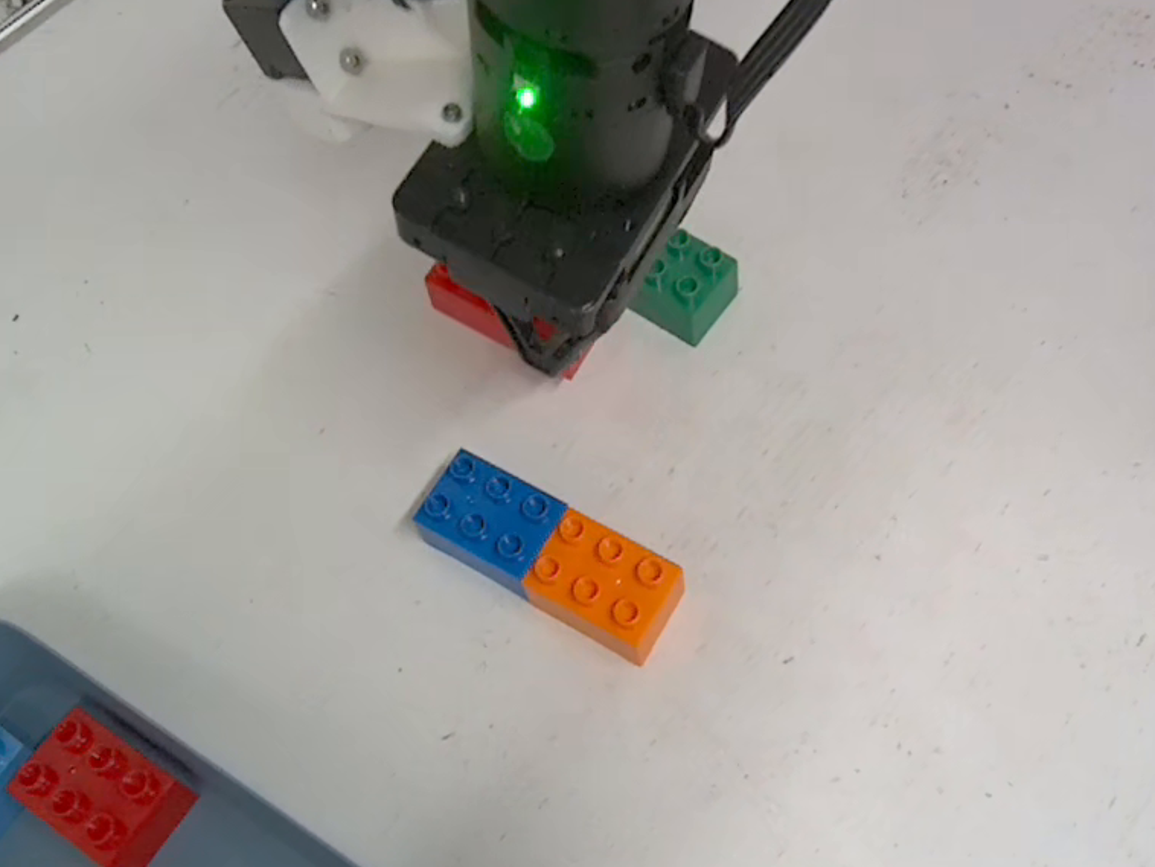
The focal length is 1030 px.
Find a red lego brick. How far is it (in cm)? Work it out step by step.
Pixel: (105, 797)
Opposite edges: (39, 747), (164, 841)
Size in pixels = sqrt((164 - 39)**2 + (841 - 747)**2) = 156 px
True size ~ 5.3 cm
Depth = focal length * true size / size in pixels = 1030 * 5.3 / 156 = 35.0 cm
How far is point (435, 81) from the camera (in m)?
0.287
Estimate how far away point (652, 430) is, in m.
0.404
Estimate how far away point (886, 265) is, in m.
0.429
